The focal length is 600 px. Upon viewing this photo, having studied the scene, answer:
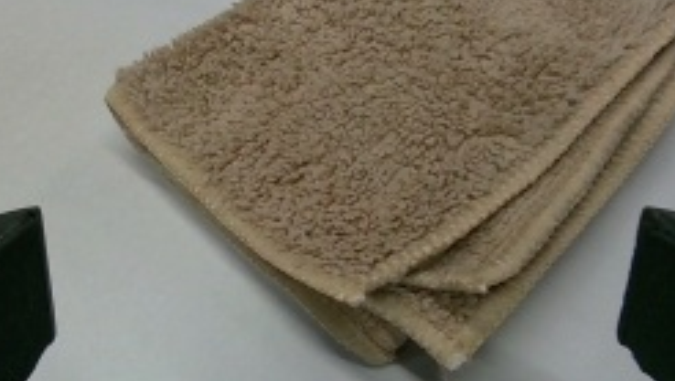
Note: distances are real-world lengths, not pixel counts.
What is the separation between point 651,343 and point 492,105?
8.5 cm

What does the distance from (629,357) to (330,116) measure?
0.09 m

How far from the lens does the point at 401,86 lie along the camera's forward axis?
0.17 m

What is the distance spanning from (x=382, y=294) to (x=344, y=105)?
6.2 cm

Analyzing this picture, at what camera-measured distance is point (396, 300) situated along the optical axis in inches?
5.14

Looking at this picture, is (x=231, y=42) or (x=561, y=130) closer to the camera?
(x=561, y=130)

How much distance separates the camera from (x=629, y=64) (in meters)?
0.16

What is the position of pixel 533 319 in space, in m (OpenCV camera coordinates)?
(0.044, 0.029, 0.141)

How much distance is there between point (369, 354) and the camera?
0.449 feet

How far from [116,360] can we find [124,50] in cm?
13.3

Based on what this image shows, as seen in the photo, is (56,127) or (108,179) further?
(56,127)

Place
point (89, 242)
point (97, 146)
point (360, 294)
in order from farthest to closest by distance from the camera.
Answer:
point (97, 146), point (89, 242), point (360, 294)

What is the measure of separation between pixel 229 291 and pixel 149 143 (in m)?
0.05

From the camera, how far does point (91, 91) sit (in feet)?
0.72

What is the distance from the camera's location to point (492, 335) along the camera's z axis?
140 millimetres

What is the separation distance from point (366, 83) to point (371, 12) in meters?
0.03

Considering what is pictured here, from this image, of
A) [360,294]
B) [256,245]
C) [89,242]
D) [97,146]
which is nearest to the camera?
[360,294]

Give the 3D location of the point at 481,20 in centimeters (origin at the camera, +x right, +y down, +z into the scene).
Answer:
(4.2, -5.0, 18.0)

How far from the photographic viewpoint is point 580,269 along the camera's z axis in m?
0.15

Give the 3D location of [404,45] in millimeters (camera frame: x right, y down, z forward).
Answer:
(20, -44, 182)

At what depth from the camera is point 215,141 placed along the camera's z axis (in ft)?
0.55

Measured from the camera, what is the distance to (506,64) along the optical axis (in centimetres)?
16.8
